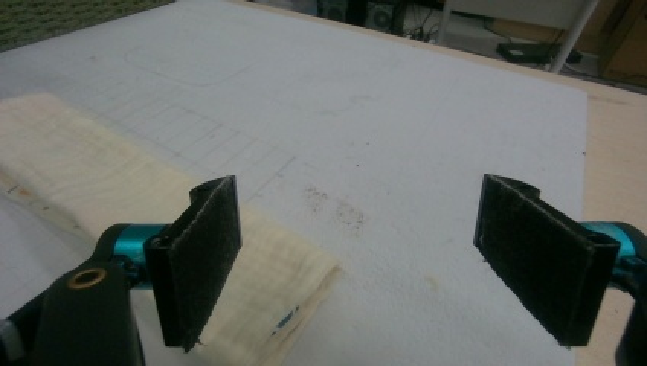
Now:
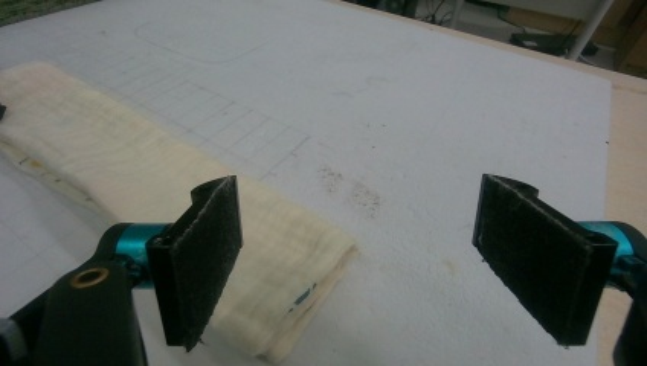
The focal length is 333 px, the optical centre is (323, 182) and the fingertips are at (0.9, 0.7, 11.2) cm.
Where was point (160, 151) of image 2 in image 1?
[149, 177]
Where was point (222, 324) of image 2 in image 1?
[206, 349]
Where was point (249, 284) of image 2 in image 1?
[234, 308]
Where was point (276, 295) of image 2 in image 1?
[260, 318]
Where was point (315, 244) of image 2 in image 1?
[298, 266]
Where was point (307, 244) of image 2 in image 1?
[291, 266]
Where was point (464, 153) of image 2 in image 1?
[446, 168]
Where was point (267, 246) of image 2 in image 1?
[252, 269]
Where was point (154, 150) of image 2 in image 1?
[143, 175]
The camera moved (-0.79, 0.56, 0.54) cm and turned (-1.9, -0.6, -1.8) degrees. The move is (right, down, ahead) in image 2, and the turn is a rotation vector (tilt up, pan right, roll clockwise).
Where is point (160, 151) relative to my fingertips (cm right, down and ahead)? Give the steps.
Match in image 1: (149, 177)
Lens distortion: small, but there's too little parallax to triangulate reliably
Depth ≈ 21.9 cm
Right of the camera = (x - centre x) · depth / focal length = (160 - 323) · 21.9 / 333 = -10.7 cm
Down from the camera = (y - centre y) · depth / focal length = (151 - 182) · 21.9 / 333 = -2.0 cm
Offset = (right, down, depth) - fingertips = (-10.7, -2.0, 21.9) - (0.9, 0.7, 11.2) = (-11.6, -2.7, 10.7) cm
Between the fingers? no
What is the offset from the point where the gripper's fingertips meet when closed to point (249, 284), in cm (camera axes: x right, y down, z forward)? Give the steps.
Match in image 1: (234, 308)
Lens distortion: small
Corrected for the turn = (234, 308) rotated by (1.9, 0.6, 1.8) degrees = (235, 292)
Disparity in x = 235 - 249 = -14 px
Pixels from centre = 235 - 323 = -88 px
Depth = (focal length · move right - pixels from centre · move ahead) / disparity = (333 · (-0.79) - (-88) · 0.54) / (-14) = (-263.07 - (-47.52)) / (-14) = -215.55 / (-14) = 15.4 cm
Right of the camera = (x - centre x) · depth / focal length = (249 - 323) · 15.4 / 333 = -3.4 cm
Down from the camera = (y - centre y) · depth / focal length = (284 - 182) · 15.4 / 333 = 4.7 cm
Offset = (right, down, depth) - fingertips = (-3.4, 4.7, 15.4) - (0.9, 0.7, 11.2) = (-4.3, 4.0, 4.2) cm
Between the fingers? no
